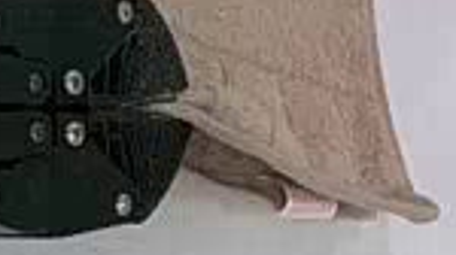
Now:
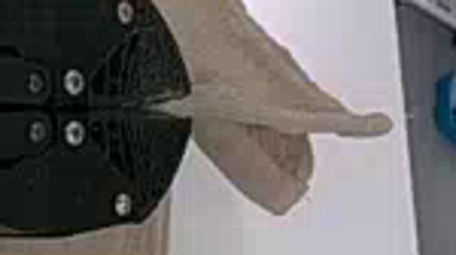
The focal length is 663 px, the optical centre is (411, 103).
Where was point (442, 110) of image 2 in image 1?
out of view
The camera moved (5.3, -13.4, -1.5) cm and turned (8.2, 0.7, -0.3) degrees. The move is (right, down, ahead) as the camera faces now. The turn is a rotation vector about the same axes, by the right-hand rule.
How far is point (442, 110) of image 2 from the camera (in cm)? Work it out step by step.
In image 1: out of view, so can't triangulate
Depth by eye ~ 214.9 cm
